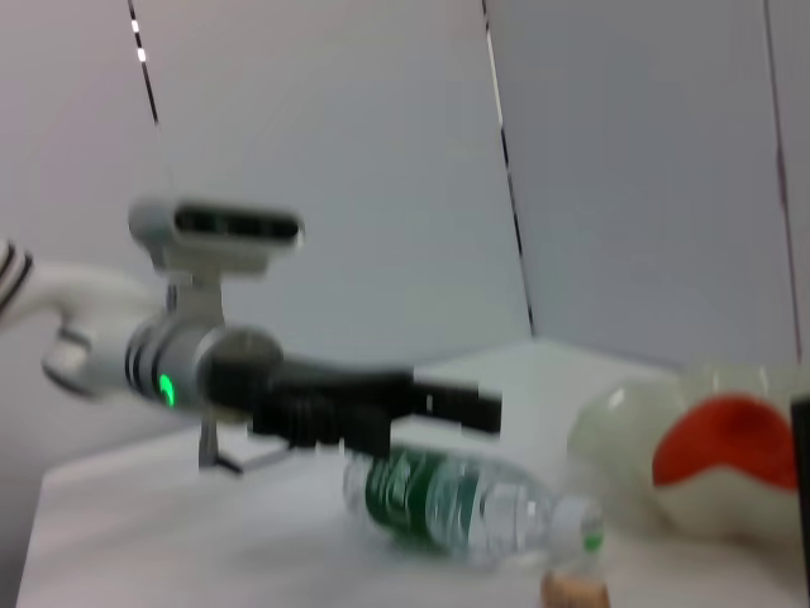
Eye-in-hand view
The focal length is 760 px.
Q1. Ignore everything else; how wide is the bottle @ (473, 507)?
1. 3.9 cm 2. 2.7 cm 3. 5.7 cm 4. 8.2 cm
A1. 3. 5.7 cm

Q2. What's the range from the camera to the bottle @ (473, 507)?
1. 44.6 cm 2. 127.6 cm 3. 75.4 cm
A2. 1. 44.6 cm

